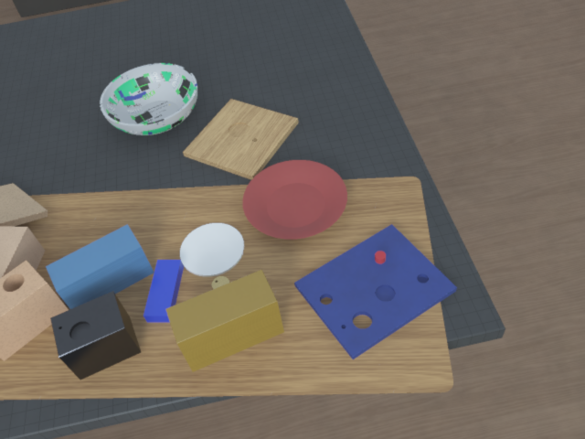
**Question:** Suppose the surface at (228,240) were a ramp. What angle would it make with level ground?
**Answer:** 0°

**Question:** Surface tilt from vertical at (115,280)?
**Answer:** 0°

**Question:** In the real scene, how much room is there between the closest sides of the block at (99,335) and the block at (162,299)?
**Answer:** 0.8 inches

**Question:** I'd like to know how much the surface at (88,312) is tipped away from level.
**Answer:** 0°

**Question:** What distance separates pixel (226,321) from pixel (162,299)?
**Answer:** 5.8 inches

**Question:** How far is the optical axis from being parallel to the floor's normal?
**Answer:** 40°

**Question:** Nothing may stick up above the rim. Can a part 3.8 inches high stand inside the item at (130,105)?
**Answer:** no

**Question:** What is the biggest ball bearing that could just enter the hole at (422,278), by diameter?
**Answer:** 0.6 inches

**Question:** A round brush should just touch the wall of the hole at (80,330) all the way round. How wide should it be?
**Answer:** 1.1 inches

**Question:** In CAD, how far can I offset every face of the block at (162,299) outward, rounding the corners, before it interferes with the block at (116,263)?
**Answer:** 0.3 inches

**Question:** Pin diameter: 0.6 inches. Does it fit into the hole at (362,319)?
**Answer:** yes

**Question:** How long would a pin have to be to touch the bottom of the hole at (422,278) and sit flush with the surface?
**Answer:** 0.3 inches

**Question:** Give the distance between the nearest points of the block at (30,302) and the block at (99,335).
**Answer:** 1.9 inches

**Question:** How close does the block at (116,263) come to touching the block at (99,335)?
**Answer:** 1.6 inches

